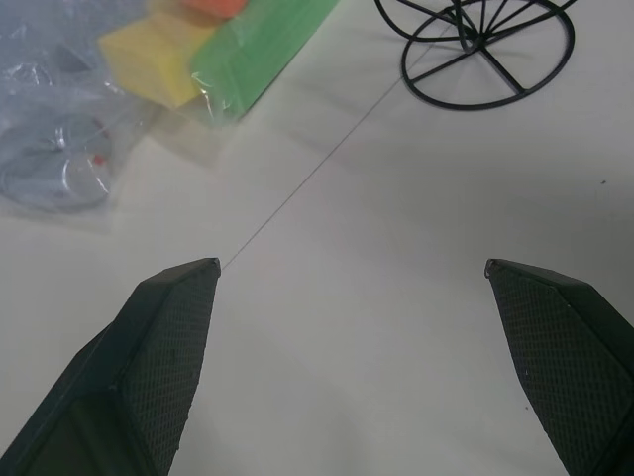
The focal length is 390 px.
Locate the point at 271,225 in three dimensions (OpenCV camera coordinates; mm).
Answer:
(-37, -11, 324)

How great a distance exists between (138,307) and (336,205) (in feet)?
0.811

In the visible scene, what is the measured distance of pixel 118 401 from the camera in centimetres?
5.6

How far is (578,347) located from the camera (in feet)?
0.224

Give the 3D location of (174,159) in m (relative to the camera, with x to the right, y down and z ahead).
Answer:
(-0.147, -0.083, 0.405)

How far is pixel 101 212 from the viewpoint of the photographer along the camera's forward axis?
408mm

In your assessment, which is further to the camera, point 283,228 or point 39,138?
point 39,138

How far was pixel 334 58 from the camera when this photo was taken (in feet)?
1.278

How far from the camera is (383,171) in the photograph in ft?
1.007

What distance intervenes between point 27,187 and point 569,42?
0.540 m

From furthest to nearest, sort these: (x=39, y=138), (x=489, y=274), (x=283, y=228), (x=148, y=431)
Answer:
(x=39, y=138)
(x=283, y=228)
(x=489, y=274)
(x=148, y=431)

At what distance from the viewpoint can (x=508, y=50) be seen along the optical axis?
0.311m

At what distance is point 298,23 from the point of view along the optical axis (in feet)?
1.316

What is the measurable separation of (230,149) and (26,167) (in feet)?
0.828

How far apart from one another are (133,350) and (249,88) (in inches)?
14.66

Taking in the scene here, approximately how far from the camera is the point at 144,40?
386mm

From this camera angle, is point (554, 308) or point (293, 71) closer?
point (554, 308)

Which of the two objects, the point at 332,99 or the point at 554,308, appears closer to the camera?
the point at 554,308

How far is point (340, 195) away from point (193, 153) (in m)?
0.176

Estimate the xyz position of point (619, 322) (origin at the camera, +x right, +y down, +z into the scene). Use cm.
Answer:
(5.2, 1.4, 6.6)

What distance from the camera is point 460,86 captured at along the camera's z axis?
31.3 centimetres

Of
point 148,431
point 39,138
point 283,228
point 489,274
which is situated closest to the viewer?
point 148,431

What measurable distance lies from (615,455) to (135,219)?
400 mm
